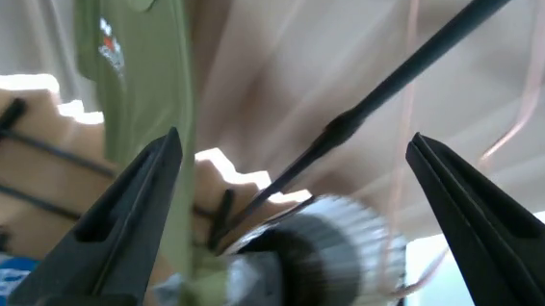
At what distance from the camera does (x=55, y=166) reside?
0.931 meters

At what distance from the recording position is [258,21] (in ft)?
1.999

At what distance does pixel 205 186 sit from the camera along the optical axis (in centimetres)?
108.2

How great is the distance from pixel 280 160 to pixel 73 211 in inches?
25.11

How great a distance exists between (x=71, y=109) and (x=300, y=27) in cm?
81.0

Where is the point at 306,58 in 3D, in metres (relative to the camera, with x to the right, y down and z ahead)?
(0.072, -0.198, 0.661)

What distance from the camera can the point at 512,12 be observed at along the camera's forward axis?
49.8cm

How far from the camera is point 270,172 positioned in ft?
3.739

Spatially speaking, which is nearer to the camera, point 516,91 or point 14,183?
point 516,91

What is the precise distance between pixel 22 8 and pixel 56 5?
82 mm

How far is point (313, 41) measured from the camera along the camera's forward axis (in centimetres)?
62.5

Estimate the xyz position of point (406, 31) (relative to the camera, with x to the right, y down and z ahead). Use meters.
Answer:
(0.240, -0.218, 0.562)

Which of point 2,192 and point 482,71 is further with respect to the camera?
point 2,192

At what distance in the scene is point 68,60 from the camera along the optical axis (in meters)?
0.833

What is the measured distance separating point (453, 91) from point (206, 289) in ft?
2.035

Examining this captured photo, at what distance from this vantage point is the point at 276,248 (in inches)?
43.08

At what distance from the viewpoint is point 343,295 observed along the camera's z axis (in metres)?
0.896

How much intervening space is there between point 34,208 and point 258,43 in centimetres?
77.5

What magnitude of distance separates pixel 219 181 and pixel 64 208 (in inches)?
18.33

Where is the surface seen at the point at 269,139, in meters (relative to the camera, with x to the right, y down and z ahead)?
(-0.009, -0.042, 0.959)
